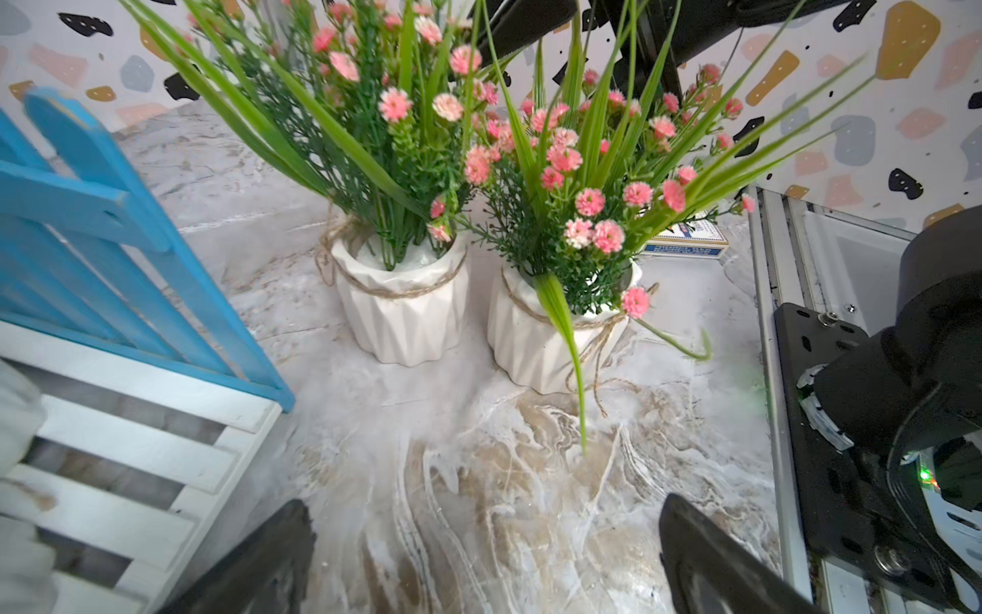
Q1. Is the pot at (530, 348) less than 21 cm from where the fingers end?
A1. Yes

Q2. Can you tell which is nearer the fingertips, the pink plant at (608, 233) or the small printed box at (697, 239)?
A2. The pink plant

